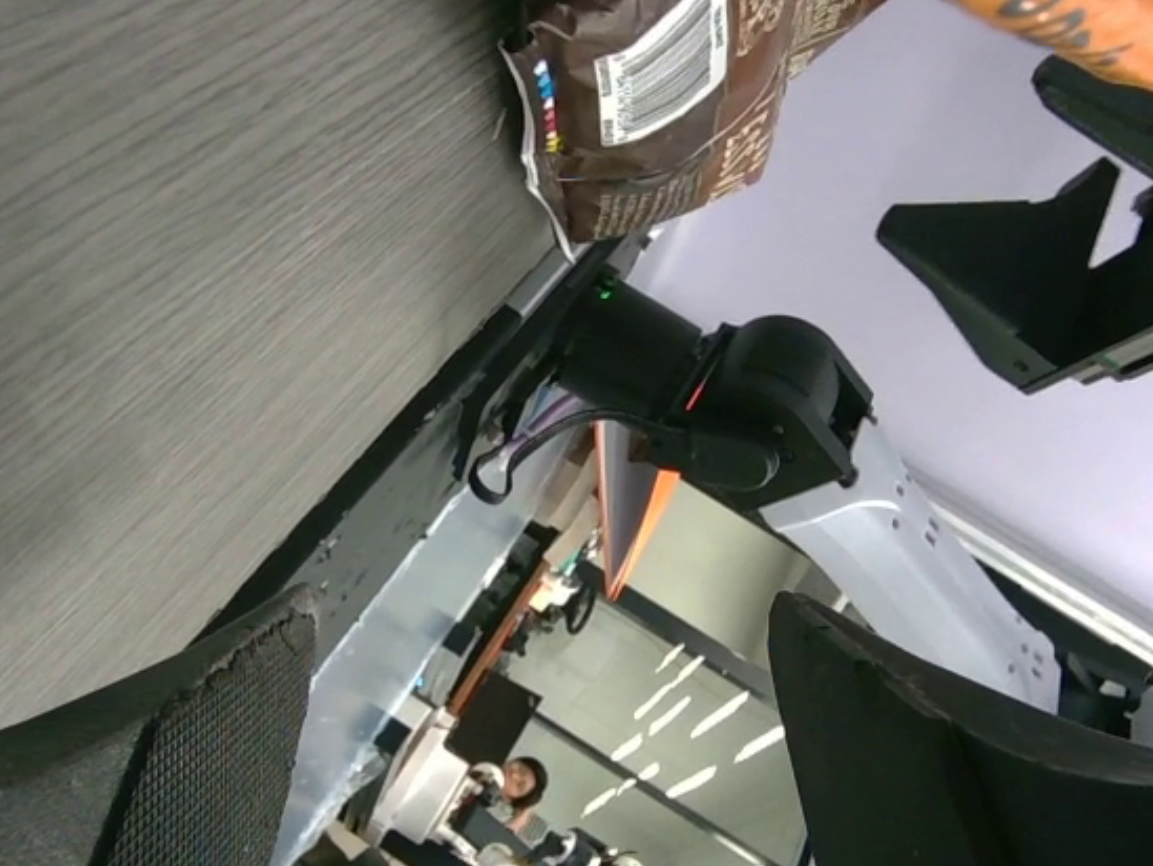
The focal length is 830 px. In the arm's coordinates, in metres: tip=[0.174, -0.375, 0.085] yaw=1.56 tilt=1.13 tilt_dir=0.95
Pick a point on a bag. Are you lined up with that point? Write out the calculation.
Bag: pixel (647, 78)
Spot straight below the gripper: (212, 392)
Offset right in the picture ≈ 0.108 m
Offset up in the picture ≈ -0.015 m, ignoring height (the point only appears above the landing spot because of the viewpoint)
Picture right, in the arm's axes = (cos(yaw), sin(yaw)) = (cos(1.56), sin(1.56)) = (0.011, 1.000)
Picture up, in the arm's axes = (-sin(yaw), cos(yaw)) = (-1.000, 0.011)
Move = offset right * picture right + offset up * picture up = 0.108 * (0.011, 1.000) + (-0.015) * (-1.000, 0.011) = (0.016, 0.108) m
New position = tip + move = (0.174, -0.375) + (0.016, 0.108) = (0.190, -0.267) m
Length of the move = sqrt(0.016^2 + 0.108^2) = 0.109 m
Lined up (within 0.02 m)? 0.109 >= 0.02, so no
